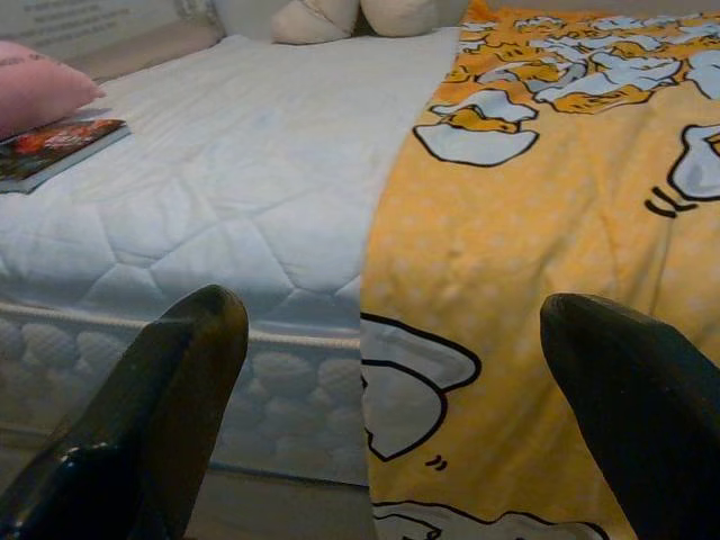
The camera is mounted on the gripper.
[request] Estimate the distance that separates the point at (x=624, y=28) and the point at (x=474, y=155). Report lengths in inches.
[reply] 32.4 inches
[request] Let me check the distance from the point at (x=345, y=187) to the point at (x=212, y=393). Report lengths in inches.
[reply] 15.7 inches
[request] distance the point at (x=564, y=140) and the point at (x=371, y=349)
Report lengths in inches.
[reply] 11.8 inches
[request] From the camera, how far is the point at (x=624, y=28) in inches?
[reply] 39.7 inches
[request] Guess how far the point at (x=371, y=349) is from the lens. Report lengths in inches.
[reply] 15.2 inches
